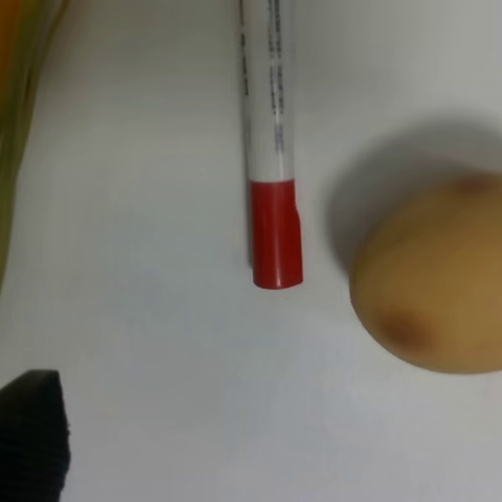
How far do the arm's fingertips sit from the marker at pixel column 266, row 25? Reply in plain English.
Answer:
Straight-line range from the fingertips to the marker at pixel column 266, row 25: 13.1 cm.
